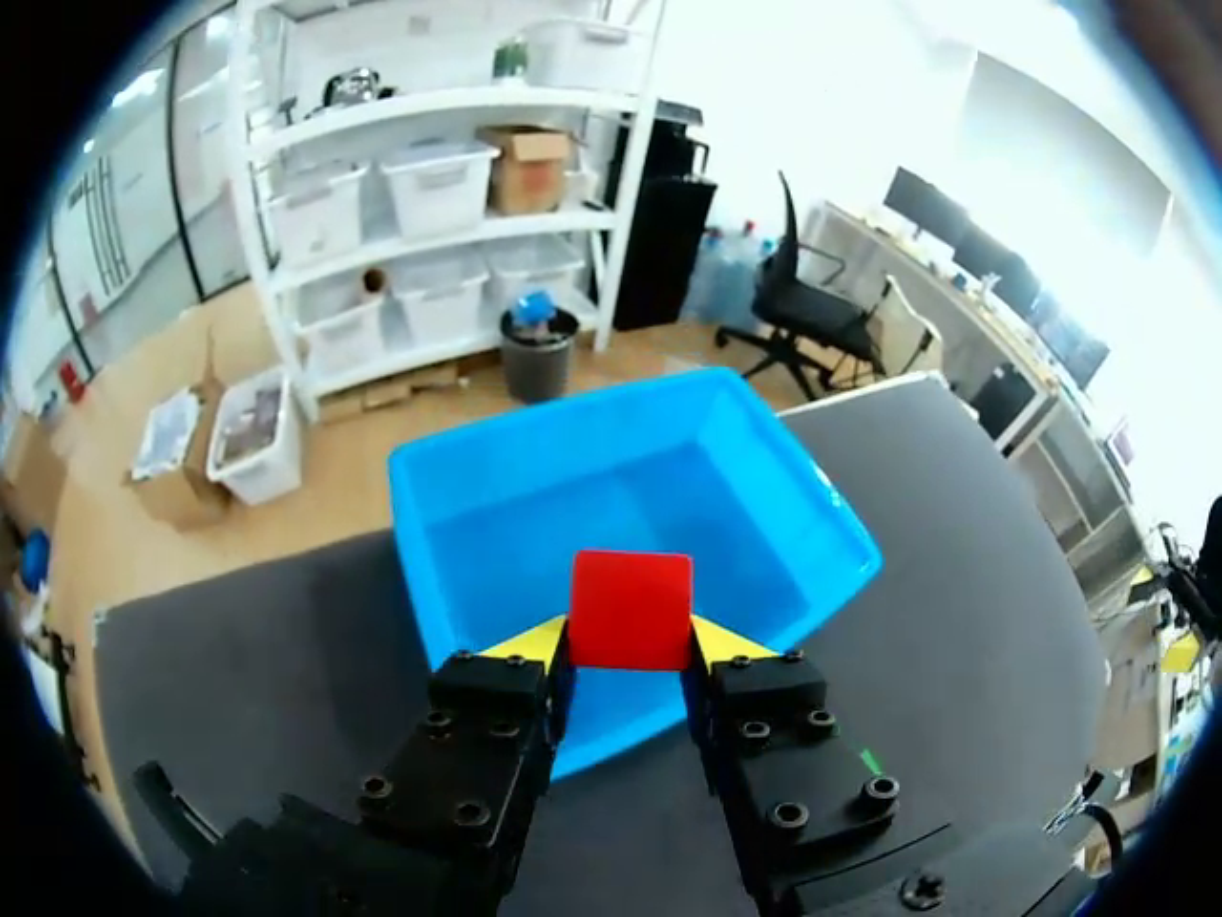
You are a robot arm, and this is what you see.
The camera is 23.0 centimeters above the work surface.
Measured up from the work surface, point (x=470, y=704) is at 13.8 centimeters.
